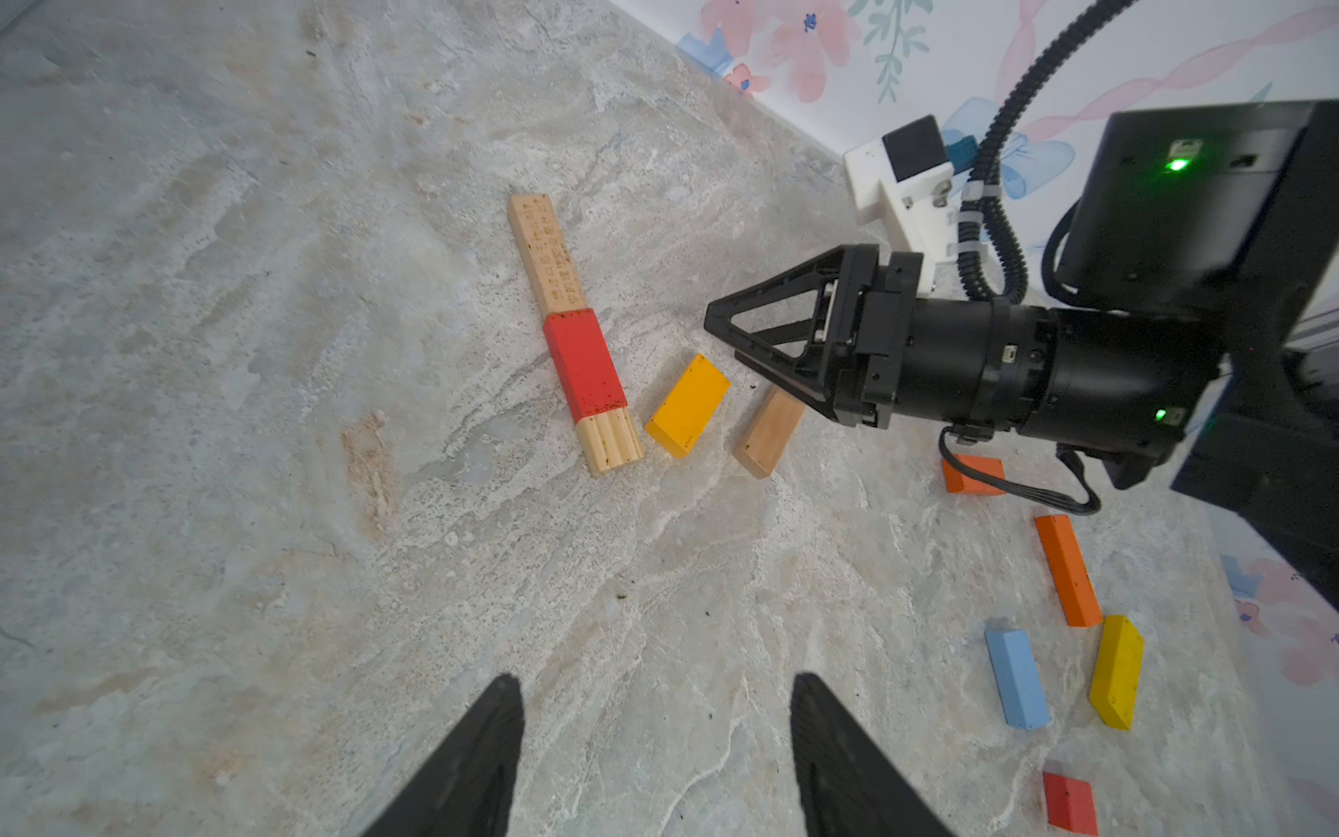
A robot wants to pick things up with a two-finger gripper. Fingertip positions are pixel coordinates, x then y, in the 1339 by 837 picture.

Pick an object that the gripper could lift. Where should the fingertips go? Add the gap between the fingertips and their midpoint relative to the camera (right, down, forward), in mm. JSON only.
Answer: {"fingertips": [[527, 341], [608, 329]], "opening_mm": 52, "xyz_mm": [-53, -50, 277]}

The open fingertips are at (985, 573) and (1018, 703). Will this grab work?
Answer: No

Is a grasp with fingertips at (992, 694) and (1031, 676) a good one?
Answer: Yes

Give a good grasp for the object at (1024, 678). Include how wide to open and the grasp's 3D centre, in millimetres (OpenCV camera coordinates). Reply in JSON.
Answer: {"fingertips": [[994, 610], [1032, 744]], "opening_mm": 87, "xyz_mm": [266, 175, 352]}

